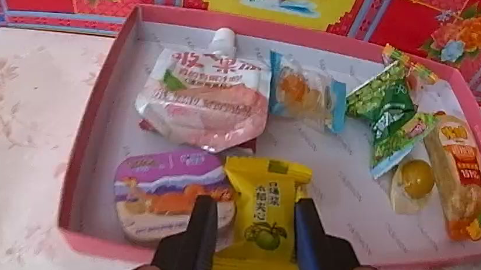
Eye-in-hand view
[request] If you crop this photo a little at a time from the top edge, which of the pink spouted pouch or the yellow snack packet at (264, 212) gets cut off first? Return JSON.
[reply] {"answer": "the pink spouted pouch"}
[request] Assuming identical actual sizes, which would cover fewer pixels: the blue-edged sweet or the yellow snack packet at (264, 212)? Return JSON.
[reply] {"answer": "the blue-edged sweet"}
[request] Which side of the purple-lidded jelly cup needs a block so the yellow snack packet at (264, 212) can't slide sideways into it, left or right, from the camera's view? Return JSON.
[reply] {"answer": "right"}
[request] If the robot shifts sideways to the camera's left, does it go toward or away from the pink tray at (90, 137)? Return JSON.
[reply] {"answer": "toward"}
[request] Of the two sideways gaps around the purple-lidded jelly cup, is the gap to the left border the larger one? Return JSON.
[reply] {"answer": "no"}
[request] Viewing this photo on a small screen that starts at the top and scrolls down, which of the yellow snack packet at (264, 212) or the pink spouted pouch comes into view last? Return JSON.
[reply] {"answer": "the yellow snack packet"}
